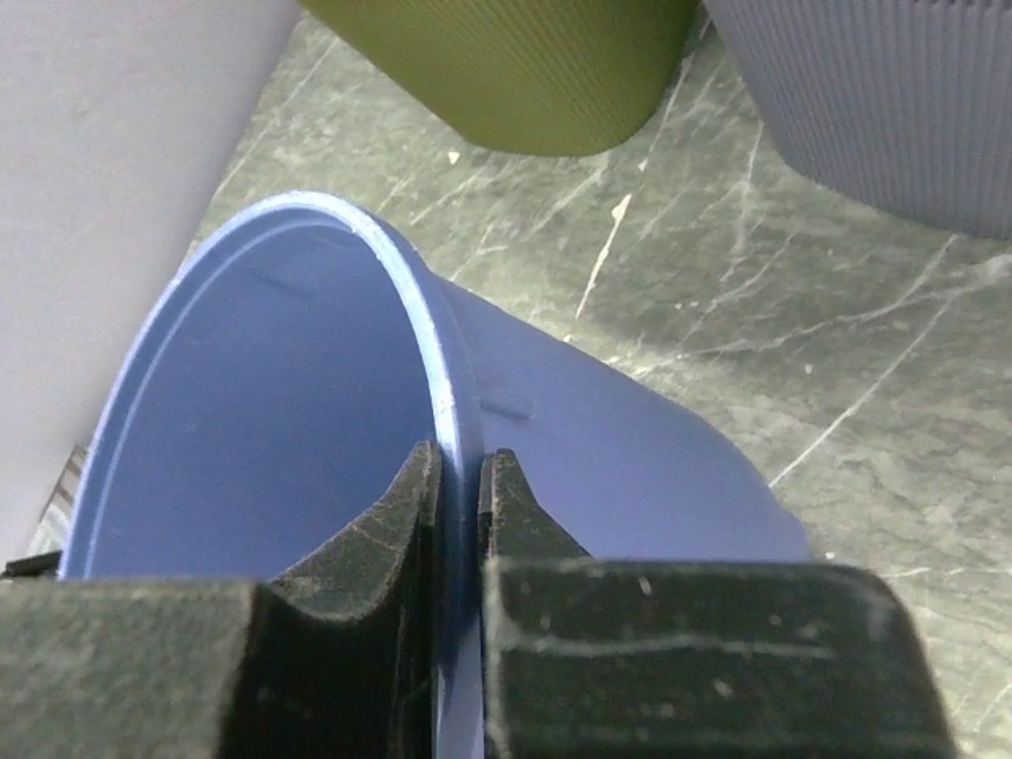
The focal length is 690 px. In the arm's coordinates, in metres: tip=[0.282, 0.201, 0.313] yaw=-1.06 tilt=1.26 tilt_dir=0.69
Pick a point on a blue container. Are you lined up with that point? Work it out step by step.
Blue container: pixel (317, 356)
Going straight down, the gripper lands at: (755, 560)
Gap right in the image: about -0.119 m
Gap up in the image: about 0.070 m
Image right, in the arm's axes = (cos(yaw), sin(yaw)) = (cos(-1.06), sin(-1.06)) = (0.489, -0.872)
Image up, in the arm's axes = (-sin(yaw), cos(yaw)) = (0.872, 0.489)
Move = gap right * image right + gap up * image up = -0.119 * (0.489, -0.872) + 0.070 * (0.872, 0.489) = (0.003, 0.138) m
Target = tip + move = (0.282, 0.201) + (0.003, 0.138) = (0.285, 0.339) m
Length of the move = sqrt(0.003^2 + 0.138^2) = 0.138 m
Lined up (within 0.02 m)? 0.138 >= 0.02, so no
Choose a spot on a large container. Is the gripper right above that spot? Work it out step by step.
Large container: pixel (539, 75)
Going straight down, the gripper lands at: (755, 560)
Gap right in the image: about -0.074 m
Gap up in the image: about 0.297 m
Image right, in the arm's axes = (cos(yaw), sin(yaw)) = (cos(-1.06), sin(-1.06)) = (0.489, -0.872)
Image up, in the arm's axes = (-sin(yaw), cos(yaw)) = (0.872, 0.489)
Move = gap right * image right + gap up * image up = -0.074 * (0.489, -0.872) + 0.297 * (0.872, 0.489) = (0.223, 0.210) m
Target = tip + move = (0.282, 0.201) + (0.223, 0.210) = (0.505, 0.411) m
Length of the move = sqrt(0.223^2 + 0.210^2) = 0.306 m
Lined up (within 0.02 m)? 0.306 >= 0.02, so no
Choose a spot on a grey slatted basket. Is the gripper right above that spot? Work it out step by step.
Grey slatted basket: pixel (963, 109)
Going straight down, the gripper lands at: (755, 560)
Gap right in the image: about 0.129 m
Gap up in the image: about 0.163 m
Image right, in the arm's axes = (cos(yaw), sin(yaw)) = (cos(-1.06), sin(-1.06)) = (0.489, -0.872)
Image up, in the arm's axes = (-sin(yaw), cos(yaw)) = (0.872, 0.489)
Move = gap right * image right + gap up * image up = 0.129 * (0.489, -0.872) + 0.163 * (0.872, 0.489) = (0.205, -0.033) m
Target = tip + move = (0.282, 0.201) + (0.205, -0.033) = (0.487, 0.168) m
Length of the move = sqrt(0.205^2 + (-0.033)^2) = 0.208 m
Lined up (within 0.02 m)? 0.208 >= 0.02, so no
